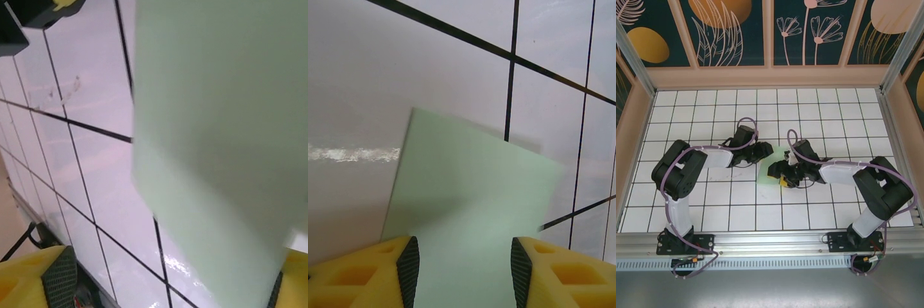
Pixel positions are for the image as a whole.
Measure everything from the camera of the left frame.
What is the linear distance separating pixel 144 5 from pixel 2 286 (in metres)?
0.109

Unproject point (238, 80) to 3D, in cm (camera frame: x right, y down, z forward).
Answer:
(2.8, -2.4, 9.8)

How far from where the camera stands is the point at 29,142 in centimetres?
36.3

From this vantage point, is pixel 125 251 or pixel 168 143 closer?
pixel 168 143

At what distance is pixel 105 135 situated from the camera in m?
0.190

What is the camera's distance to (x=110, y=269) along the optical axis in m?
0.288

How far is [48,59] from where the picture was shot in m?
0.219

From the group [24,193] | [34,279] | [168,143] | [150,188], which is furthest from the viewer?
[24,193]

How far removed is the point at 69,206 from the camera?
32.4cm

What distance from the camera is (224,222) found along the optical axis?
0.129m

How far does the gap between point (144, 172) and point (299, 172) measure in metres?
0.092

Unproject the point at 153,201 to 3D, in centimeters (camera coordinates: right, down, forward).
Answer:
(-0.1, 2.7, 17.1)

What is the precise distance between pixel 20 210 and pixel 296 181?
27.50 inches

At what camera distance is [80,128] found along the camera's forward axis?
8.63 inches

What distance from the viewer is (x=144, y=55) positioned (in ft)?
0.429

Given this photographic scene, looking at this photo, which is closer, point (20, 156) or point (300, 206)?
point (300, 206)

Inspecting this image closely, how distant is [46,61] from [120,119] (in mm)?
100

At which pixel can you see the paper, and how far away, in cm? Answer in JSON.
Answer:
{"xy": [244, 93], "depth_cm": 9.8}
